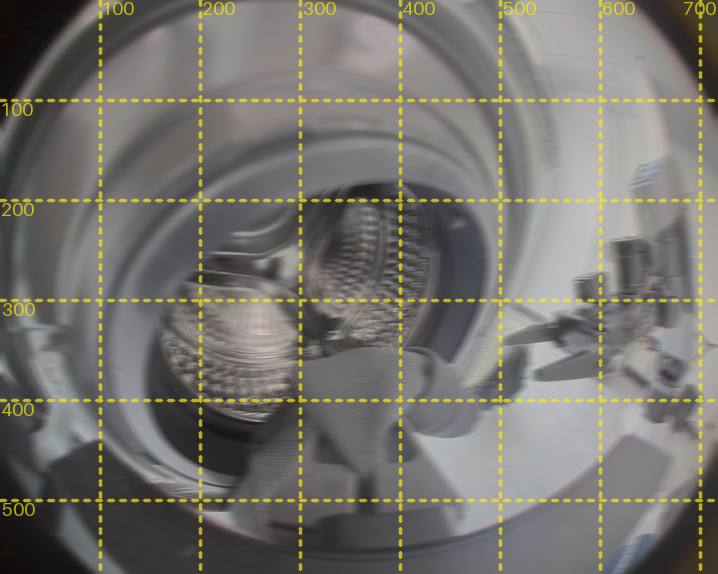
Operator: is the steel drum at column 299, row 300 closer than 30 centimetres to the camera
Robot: No
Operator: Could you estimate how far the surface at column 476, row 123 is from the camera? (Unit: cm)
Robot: Somewhere near 8.0 centimetres.
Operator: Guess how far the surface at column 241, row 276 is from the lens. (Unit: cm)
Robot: Looks like 31.8 centimetres.
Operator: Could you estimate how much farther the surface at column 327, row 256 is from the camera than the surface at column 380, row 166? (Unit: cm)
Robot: 34.1 centimetres.
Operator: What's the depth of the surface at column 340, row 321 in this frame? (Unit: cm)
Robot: The camera is 47.8 centimetres from the surface at column 340, row 321.
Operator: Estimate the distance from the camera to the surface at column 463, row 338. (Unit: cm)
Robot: It's about 22.1 centimetres away.
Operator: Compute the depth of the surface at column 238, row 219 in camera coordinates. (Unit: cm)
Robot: The surface at column 238, row 219 sits about 4.7 centimetres away.
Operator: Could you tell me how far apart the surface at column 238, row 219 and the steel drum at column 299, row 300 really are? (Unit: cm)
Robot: Around 36.3 centimetres.
